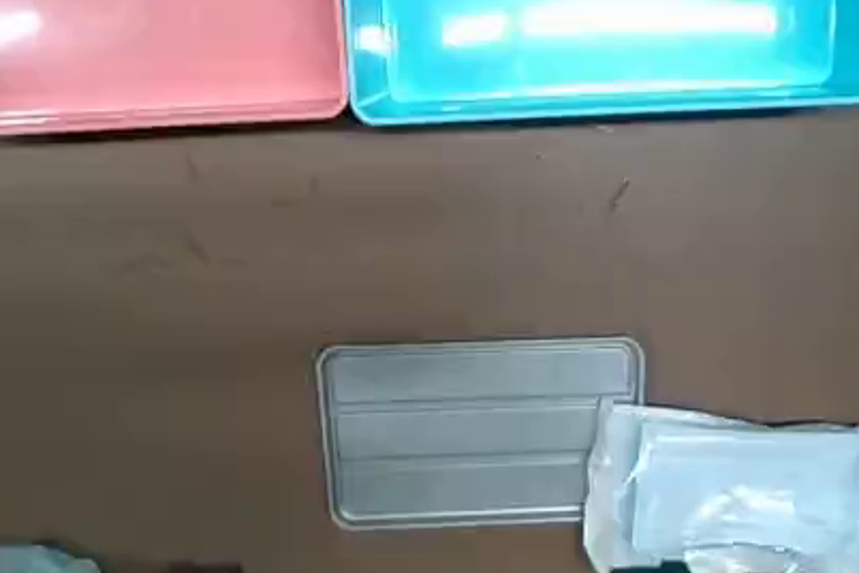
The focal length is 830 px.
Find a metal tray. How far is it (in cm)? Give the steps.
Location: (445, 432)
Endpoints: (323, 439), (595, 429)
Size in pixels = sqrt((595 - 323)^2 + (439 - 429)^2) = 272 px
Physical size: about 20.3 cm
Distance = focal length * physical size / size in pixels = 830 * 20.3 / 272 = 61.9 cm
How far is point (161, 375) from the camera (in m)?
0.609
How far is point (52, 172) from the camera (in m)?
0.573
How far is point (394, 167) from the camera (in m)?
0.573
